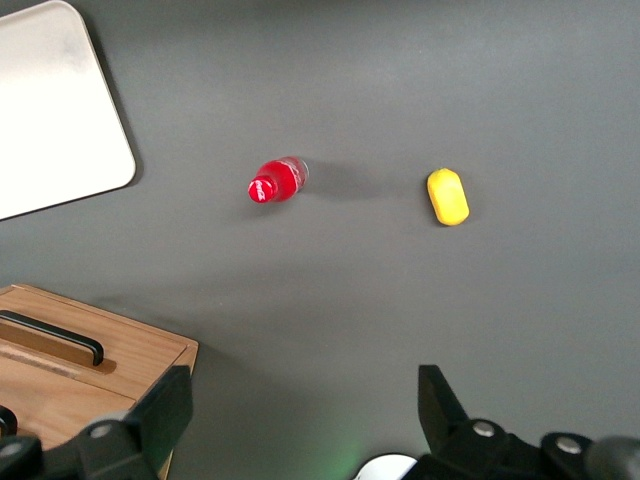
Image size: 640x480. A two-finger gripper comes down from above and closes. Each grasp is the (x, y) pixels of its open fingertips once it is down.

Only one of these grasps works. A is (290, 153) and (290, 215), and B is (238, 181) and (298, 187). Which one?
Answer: B

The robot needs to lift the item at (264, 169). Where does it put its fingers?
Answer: [[266, 154], [272, 216]]

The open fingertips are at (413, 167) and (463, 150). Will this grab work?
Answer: No

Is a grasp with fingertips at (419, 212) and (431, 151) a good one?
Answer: No

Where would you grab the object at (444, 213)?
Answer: [[423, 203], [466, 189]]

